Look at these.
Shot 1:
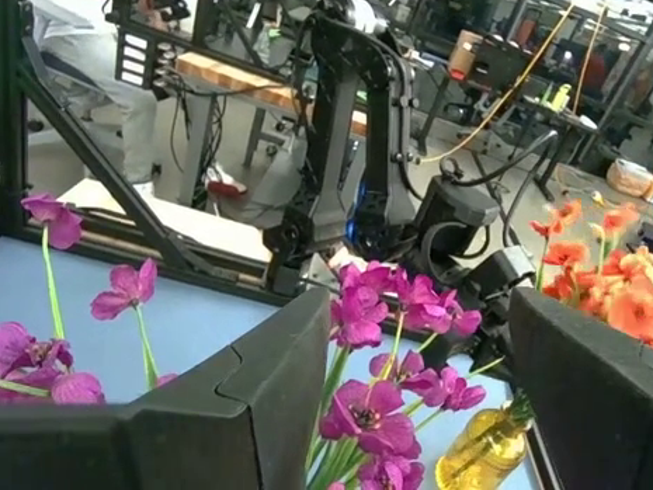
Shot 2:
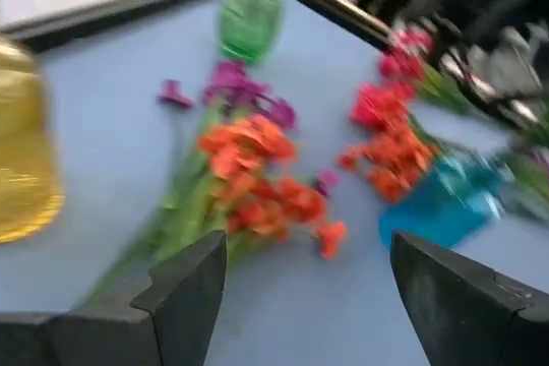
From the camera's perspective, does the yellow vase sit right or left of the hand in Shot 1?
Right.
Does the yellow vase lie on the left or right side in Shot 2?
Left.
